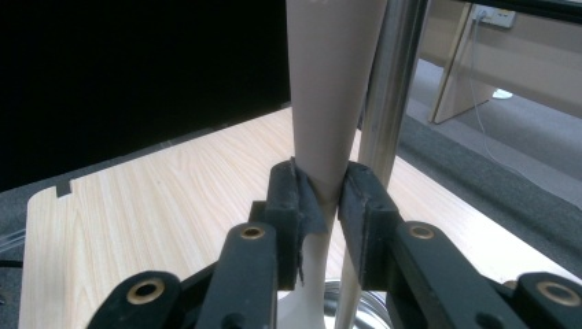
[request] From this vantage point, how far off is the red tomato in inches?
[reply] No red tomato visible.
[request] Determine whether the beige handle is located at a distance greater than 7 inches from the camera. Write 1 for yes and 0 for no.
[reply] 0
